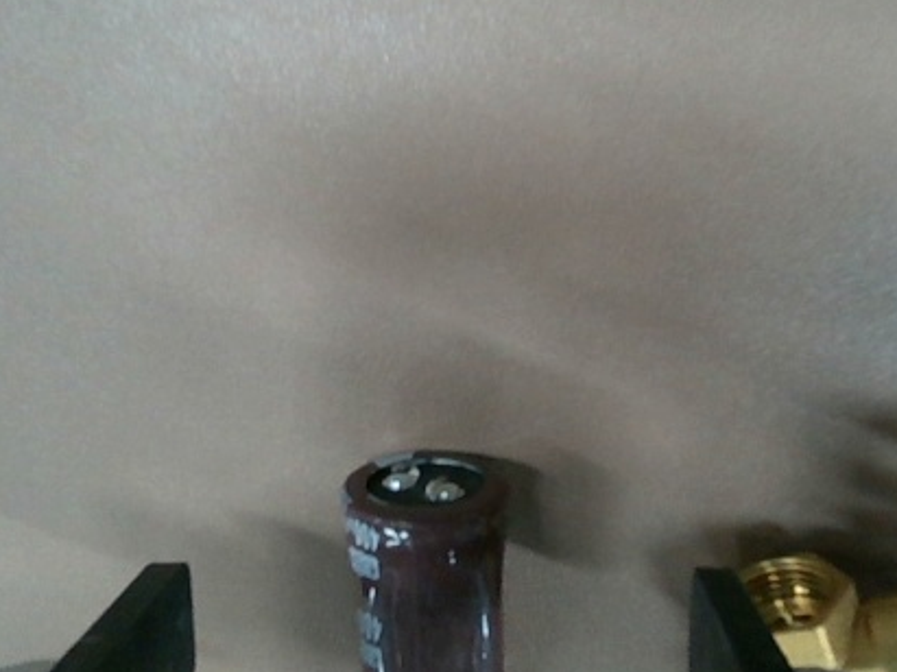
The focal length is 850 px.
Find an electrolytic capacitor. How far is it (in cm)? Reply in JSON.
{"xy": [420, 625], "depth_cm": 14.3}
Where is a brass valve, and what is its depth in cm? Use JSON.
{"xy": [878, 633], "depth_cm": 14.7}
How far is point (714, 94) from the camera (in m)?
0.15
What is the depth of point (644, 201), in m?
0.15
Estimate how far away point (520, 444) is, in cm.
16.5
